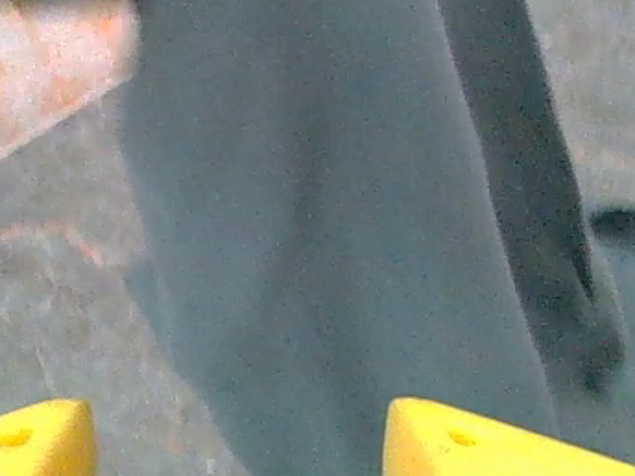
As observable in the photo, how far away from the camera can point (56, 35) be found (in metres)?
0.684

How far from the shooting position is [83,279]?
1.615ft

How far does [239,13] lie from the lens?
0.373 feet

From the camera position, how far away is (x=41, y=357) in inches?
17.88

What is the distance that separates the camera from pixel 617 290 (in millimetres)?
402

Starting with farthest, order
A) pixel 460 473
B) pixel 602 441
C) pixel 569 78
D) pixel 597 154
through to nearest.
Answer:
1. pixel 569 78
2. pixel 597 154
3. pixel 602 441
4. pixel 460 473

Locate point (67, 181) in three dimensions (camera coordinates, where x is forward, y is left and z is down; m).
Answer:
(0.571, 0.205, -0.045)

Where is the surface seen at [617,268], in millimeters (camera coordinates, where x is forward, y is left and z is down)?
(409, -160, 15)

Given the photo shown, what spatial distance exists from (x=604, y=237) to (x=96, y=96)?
454 millimetres

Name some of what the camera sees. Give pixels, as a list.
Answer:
- hanging t-shirt (342,150)

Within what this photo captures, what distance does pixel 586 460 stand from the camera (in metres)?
0.079

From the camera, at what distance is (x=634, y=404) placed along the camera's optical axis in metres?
0.357

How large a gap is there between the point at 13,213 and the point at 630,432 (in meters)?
0.450

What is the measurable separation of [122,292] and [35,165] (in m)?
0.192

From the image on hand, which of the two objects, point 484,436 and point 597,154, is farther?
point 597,154

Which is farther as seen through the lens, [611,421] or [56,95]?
[56,95]

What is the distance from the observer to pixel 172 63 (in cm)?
11.7

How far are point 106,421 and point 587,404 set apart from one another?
0.252 m
